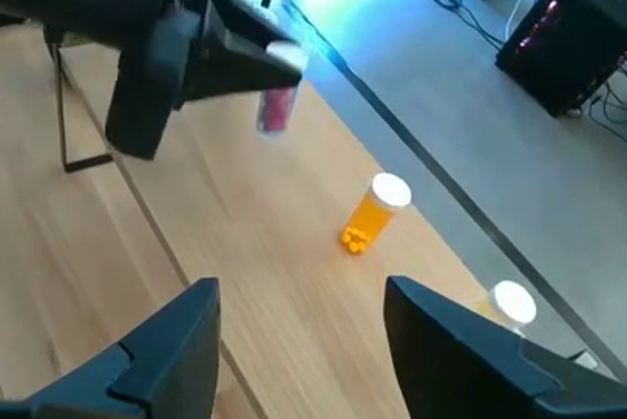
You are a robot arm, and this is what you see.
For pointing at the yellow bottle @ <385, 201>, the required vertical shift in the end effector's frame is down.
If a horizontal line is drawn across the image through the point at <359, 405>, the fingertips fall above it.
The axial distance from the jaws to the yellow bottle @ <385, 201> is 0.20 meters.
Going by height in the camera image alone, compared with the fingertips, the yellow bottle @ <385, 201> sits higher.
